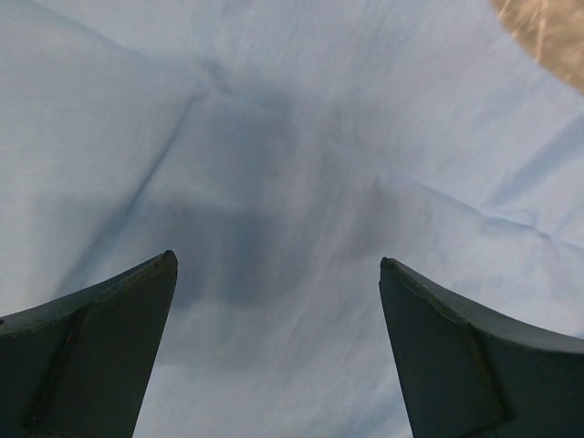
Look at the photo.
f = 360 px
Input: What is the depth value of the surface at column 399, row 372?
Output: about 12.3 centimeters
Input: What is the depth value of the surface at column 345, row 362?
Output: about 21.7 centimeters
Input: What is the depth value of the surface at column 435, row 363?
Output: about 9.2 centimeters
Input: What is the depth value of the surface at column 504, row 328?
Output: about 7.7 centimeters
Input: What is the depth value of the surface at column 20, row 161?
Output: about 14.7 centimeters
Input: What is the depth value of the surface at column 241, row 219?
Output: about 17.9 centimeters
